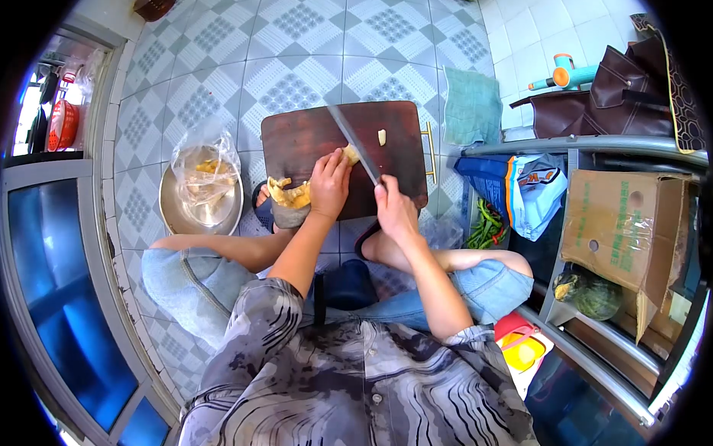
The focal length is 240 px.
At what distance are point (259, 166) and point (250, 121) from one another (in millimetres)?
141

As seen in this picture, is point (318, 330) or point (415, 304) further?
point (415, 304)

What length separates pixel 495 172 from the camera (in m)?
0.487

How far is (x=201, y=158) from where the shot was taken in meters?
0.548

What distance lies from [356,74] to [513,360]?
2.982 ft

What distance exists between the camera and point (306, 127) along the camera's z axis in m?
0.469

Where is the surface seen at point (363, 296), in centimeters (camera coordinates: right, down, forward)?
(2.2, 22.2, 69.2)

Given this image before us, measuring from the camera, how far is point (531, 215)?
0.445 meters

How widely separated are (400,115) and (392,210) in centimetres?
23.2

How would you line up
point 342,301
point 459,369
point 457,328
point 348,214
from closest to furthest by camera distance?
point 459,369 < point 457,328 < point 348,214 < point 342,301

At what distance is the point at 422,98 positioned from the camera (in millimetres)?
640

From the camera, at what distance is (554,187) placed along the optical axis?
38.6 cm

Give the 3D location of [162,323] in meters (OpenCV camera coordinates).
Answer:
(-0.841, 0.425, 0.683)

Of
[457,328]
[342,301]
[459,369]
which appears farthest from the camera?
[342,301]

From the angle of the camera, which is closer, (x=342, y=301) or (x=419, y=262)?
(x=419, y=262)

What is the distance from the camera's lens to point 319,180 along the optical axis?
0.440 meters

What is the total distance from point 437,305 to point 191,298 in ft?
1.275

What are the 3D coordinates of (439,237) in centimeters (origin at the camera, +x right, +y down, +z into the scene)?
(25.9, 4.5, 70.0)

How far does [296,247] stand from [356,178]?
0.673 ft

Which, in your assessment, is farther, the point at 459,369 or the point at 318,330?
the point at 318,330

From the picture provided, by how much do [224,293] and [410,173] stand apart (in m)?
0.441

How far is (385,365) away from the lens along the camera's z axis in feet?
0.907

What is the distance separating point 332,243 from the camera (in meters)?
0.690
